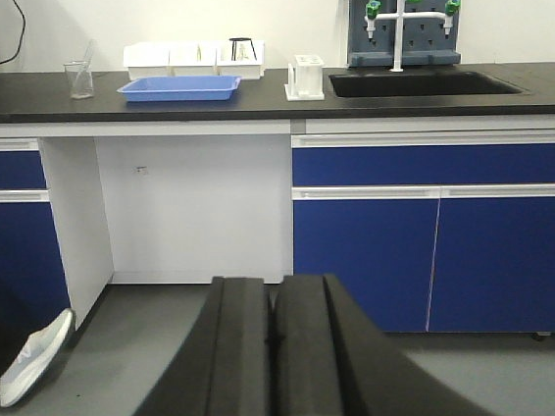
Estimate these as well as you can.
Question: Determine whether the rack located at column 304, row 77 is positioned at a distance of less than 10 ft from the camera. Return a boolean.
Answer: true

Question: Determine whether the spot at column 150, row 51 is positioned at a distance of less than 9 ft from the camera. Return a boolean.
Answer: true

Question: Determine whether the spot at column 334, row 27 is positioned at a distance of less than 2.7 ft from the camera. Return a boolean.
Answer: false

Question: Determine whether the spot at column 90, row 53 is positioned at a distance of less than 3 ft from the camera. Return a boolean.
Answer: false

